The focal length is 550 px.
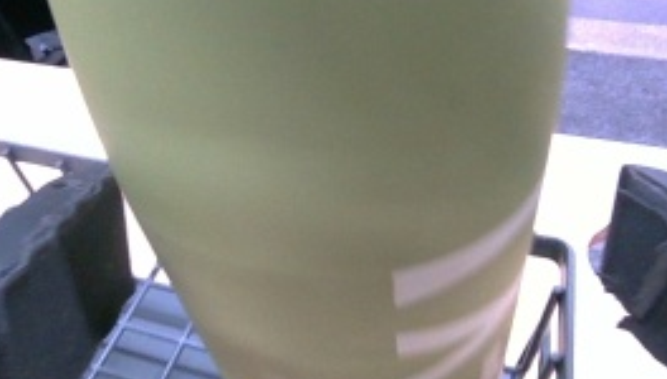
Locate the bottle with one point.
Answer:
[317,104]

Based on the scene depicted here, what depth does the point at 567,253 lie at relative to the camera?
0.162 m

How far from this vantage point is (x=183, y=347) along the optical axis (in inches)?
10.48

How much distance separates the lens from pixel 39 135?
38.2 cm

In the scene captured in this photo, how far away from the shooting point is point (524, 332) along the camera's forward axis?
0.839 ft

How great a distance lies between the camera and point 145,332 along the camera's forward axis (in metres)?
0.271

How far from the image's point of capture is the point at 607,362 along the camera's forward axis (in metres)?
0.245

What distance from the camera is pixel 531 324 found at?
257 millimetres

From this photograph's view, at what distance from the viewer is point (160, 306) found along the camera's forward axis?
281 millimetres
